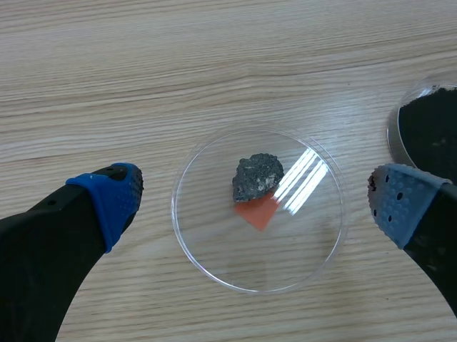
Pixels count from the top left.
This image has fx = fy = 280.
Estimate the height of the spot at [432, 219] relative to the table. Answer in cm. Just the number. 7.5
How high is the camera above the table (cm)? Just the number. 15.4
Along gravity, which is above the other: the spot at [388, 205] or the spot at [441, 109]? spot at [388, 205]
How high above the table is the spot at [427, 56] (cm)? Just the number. 0.0
